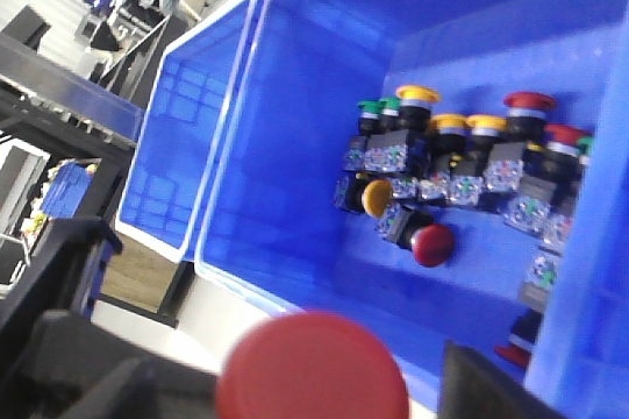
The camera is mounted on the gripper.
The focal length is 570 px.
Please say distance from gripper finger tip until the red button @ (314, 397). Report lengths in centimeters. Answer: 0.9
